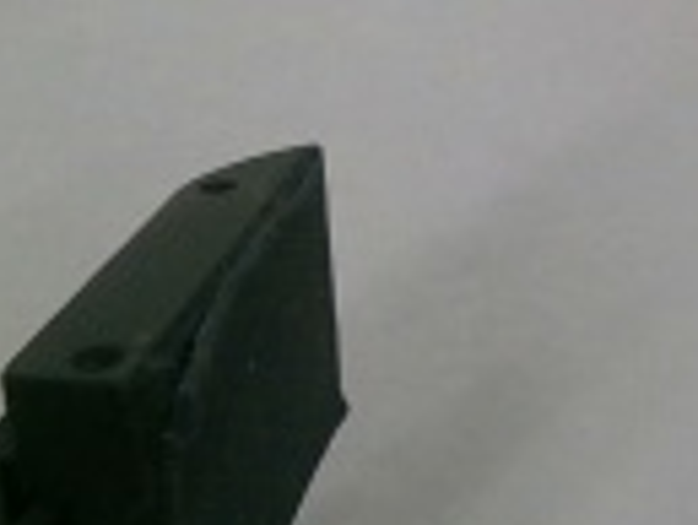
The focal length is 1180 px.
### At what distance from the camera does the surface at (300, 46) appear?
Approximately 18.1 cm.

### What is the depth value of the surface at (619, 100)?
Its depth is about 18.6 cm.

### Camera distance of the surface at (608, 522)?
The surface at (608, 522) sits about 15.4 cm away.

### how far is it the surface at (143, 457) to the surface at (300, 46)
roughly 11.4 cm

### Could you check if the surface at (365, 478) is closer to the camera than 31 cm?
yes

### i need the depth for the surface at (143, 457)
Its depth is about 7.6 cm.

